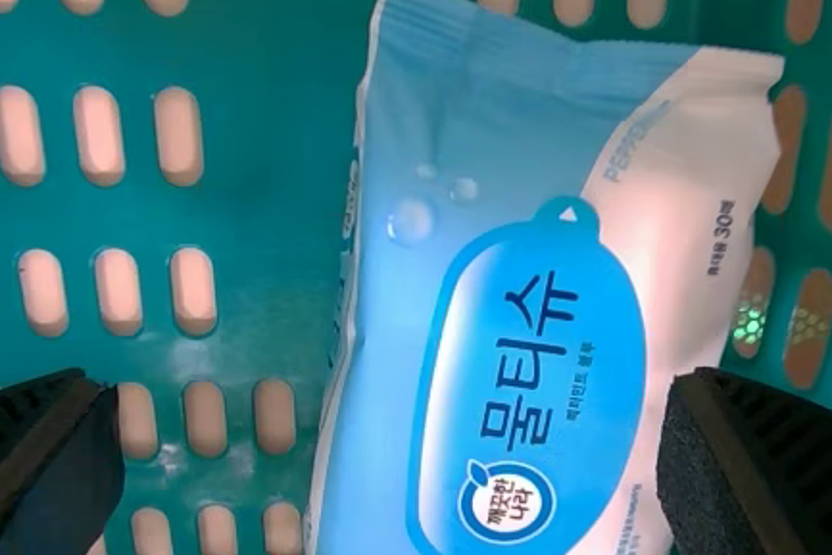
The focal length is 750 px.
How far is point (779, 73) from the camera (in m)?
0.15
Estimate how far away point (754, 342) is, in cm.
16.8
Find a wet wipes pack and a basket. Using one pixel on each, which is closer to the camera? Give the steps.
Wet wipes pack: pixel (554, 193), depth ~ 13.8 cm
Basket: pixel (8, 120), depth ~ 16.9 cm
Comparison: 13.8 < 16.9
Closer: wet wipes pack
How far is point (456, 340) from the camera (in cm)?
14.5
